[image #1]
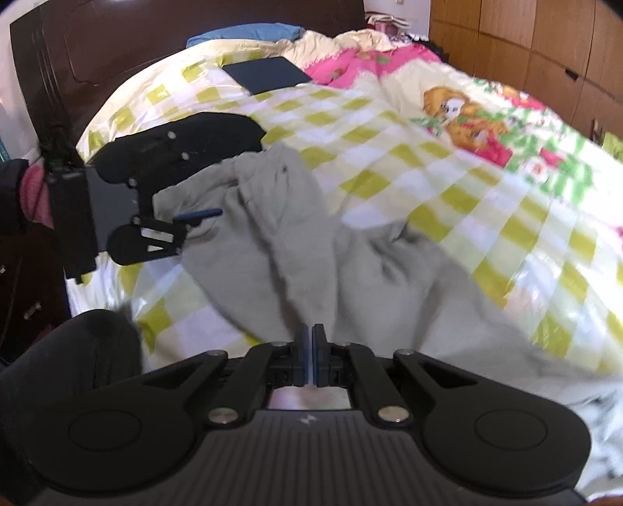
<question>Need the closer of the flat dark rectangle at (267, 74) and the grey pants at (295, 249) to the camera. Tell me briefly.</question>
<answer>The grey pants.</answer>
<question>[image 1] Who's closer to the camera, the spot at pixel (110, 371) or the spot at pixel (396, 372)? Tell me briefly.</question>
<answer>The spot at pixel (396, 372) is the nearer one.</answer>
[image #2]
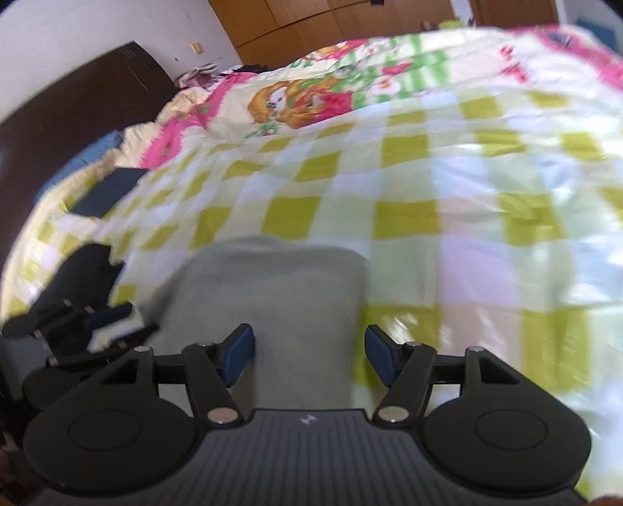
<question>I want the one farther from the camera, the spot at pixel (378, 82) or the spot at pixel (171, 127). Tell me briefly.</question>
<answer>Farther: the spot at pixel (171, 127)</answer>
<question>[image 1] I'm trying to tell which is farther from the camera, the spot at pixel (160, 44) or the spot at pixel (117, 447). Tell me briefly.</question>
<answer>It would be the spot at pixel (160, 44).</answer>
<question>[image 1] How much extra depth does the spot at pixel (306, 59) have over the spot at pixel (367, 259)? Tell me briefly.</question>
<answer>Something like 51.4cm.</answer>
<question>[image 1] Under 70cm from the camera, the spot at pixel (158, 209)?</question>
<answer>yes</answer>
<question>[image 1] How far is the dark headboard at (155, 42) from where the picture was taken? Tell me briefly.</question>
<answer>Roughly 66.7cm.</answer>
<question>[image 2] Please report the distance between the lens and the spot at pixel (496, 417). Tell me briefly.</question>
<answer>It's about 4.8cm away.</answer>
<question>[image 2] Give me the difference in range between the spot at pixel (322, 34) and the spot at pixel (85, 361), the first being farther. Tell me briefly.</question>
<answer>I'd say 147.4cm.</answer>
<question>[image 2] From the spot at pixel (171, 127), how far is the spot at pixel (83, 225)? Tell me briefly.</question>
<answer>Approximately 44.4cm.</answer>
